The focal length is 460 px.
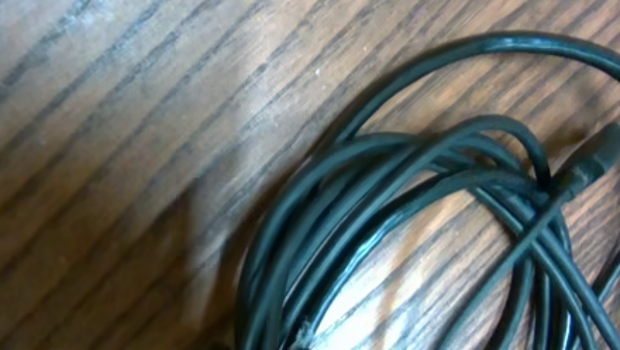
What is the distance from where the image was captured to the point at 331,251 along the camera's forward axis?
101 millimetres

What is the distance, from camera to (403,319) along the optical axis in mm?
122

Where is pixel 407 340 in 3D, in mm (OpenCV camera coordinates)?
(26, 45, 123)

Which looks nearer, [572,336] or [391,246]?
[391,246]

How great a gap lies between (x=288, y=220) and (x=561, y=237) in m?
0.083

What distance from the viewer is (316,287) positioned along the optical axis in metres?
0.101

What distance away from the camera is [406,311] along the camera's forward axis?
12.2 cm

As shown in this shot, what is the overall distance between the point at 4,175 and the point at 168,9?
0.145 feet

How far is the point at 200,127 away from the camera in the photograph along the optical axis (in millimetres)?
94

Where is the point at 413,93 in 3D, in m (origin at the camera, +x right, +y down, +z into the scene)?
(0.025, -0.019, 0.115)

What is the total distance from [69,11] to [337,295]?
0.084 meters

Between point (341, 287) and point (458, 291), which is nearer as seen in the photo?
point (341, 287)

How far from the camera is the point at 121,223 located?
89 mm

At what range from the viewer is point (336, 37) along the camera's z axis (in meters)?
0.105

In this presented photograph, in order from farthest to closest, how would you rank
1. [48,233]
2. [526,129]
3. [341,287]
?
1. [526,129]
2. [341,287]
3. [48,233]

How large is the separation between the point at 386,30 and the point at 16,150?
0.083 m

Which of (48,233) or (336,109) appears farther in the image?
(336,109)

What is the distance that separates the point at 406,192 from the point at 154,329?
66 millimetres

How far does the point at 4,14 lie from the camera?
78 millimetres

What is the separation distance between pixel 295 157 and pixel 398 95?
1.18 inches

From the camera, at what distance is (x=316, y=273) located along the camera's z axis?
0.329 ft

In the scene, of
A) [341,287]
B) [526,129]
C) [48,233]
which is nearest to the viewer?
[48,233]

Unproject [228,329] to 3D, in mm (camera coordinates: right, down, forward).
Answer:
(-19, 35, 101)
